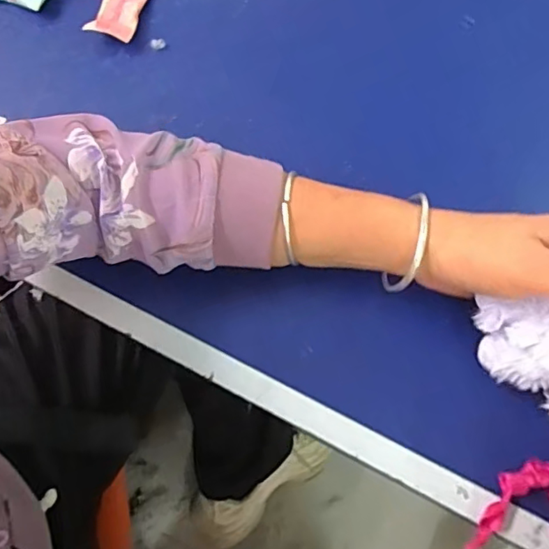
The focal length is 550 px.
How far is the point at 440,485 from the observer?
0.37m

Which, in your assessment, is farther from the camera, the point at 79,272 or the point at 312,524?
the point at 312,524

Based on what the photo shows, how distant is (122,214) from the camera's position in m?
0.34

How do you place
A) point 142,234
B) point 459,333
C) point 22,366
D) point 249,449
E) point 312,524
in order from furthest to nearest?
1. point 312,524
2. point 249,449
3. point 22,366
4. point 459,333
5. point 142,234

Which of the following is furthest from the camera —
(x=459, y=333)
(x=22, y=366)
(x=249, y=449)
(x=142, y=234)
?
(x=249, y=449)

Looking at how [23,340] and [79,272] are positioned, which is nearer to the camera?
[79,272]

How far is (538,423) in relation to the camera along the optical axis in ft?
1.24

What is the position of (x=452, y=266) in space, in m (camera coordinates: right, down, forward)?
(0.103, -0.008, 0.327)

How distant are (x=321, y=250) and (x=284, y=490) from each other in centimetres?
60.7

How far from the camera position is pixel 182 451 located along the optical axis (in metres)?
0.89

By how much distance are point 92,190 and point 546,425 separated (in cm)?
32.4

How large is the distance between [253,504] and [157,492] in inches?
6.43

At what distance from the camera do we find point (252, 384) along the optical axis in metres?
0.38

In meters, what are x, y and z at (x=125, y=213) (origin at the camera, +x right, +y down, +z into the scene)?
(-0.093, -0.040, 0.336)

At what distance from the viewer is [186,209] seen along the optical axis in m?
0.34

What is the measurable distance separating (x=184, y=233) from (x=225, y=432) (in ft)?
1.46

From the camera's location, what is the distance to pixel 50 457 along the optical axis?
1.576ft

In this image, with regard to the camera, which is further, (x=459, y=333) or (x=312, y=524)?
(x=312, y=524)

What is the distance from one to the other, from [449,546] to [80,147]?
75.3cm

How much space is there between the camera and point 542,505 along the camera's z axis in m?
0.36

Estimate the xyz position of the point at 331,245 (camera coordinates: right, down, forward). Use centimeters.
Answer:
(3.6, -2.1, 35.3)

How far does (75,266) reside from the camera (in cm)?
40.0

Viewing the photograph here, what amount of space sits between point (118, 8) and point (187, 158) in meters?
0.23
